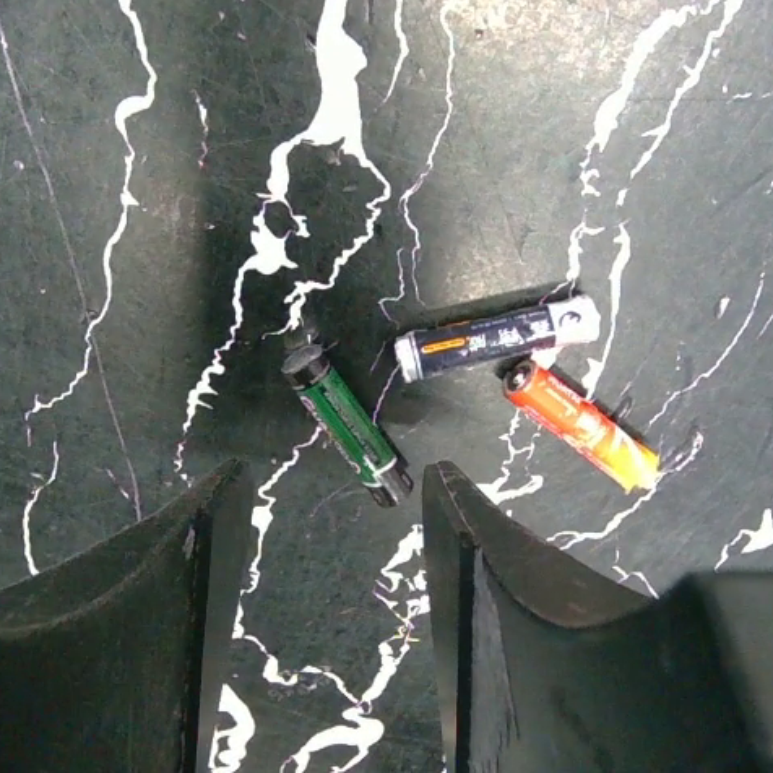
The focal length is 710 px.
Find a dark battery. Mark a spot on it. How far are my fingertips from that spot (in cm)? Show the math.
Where the fingertips would meet: pixel (332, 474), depth ~ 14.9 cm
Dark battery: pixel (528, 330), depth ~ 14.5 cm
Ahead = object depth - fingertip depth = 14.5 - 14.9 = -0.4 cm
Right of the fingertips ~ 4.1 cm
Down from the fingertips ~ -3.0 cm
Distance = sqrt(ahead**2 + right**2 + down**2) = sqrt((-0.4)**2 + 4.1**2 + (-3.0)**2) = 5.1 cm
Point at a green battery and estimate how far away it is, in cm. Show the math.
Pixel: (332, 406)
Edge pixels: (295, 352), (402, 499)
Size in pixels = sqrt((402 - 295)**2 + (499 - 352)**2) = 182 px
True size ~ 4.2 cm
Distance = focal length * true size / size in pixels = 710 * 4.2 / 182 = 16.4 cm
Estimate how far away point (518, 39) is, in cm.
12.6
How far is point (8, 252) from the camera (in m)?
0.14
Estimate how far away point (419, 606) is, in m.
0.20
